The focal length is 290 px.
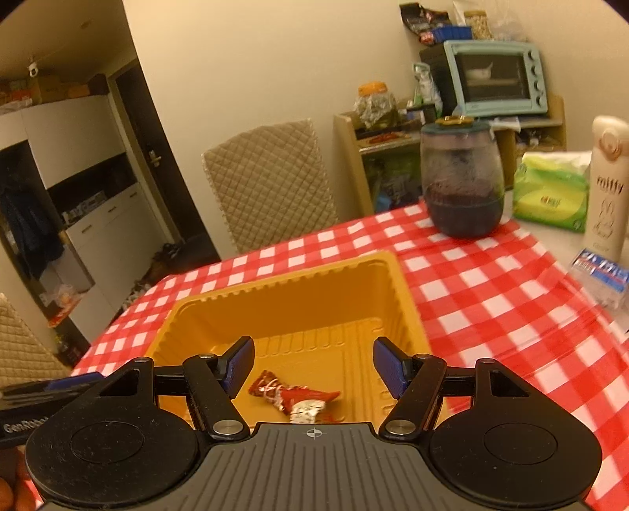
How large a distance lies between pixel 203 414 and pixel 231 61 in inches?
52.18

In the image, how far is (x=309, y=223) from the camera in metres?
1.095

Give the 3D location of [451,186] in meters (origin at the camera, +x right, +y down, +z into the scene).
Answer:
(0.181, -0.112, 0.345)

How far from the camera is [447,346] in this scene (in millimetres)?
251

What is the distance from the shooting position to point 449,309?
0.945 ft

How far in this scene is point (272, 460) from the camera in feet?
0.156

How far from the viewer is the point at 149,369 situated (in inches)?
3.04

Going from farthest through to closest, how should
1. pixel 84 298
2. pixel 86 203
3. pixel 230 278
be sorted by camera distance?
1. pixel 86 203
2. pixel 84 298
3. pixel 230 278

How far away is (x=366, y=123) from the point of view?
0.944 m

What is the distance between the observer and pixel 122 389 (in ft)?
0.226

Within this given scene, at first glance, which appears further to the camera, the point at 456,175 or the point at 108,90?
the point at 108,90

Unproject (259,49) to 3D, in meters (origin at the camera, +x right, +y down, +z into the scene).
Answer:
(-0.224, -0.919, 0.948)

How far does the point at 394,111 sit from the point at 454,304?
0.894 meters

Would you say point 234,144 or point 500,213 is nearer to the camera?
point 500,213

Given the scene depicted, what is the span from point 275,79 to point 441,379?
126.5 cm

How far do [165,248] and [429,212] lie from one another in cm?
292.0

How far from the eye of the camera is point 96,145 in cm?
195.8

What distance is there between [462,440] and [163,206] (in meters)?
3.319

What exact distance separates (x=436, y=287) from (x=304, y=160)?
0.812 meters

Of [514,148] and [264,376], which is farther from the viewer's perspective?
[514,148]

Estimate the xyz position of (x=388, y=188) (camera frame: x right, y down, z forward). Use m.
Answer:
(0.311, -0.347, 1.170)

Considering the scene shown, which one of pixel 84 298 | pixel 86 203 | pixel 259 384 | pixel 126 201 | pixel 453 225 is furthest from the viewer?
pixel 126 201

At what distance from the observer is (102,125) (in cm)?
203.3
